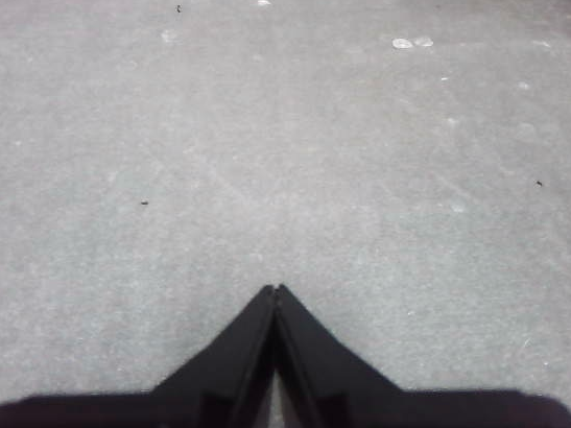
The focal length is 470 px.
Query: How far back from the spot at 565,411 is the spot at 552,305 along the optical axis?
Result: ~15.9 centimeters
Query: Are the camera and the spot at 166,272 more than 50 centimeters apart? (yes/no)
Result: no
Query: Camera-to-spot at 515,65 range?
Result: ~36.0 centimeters
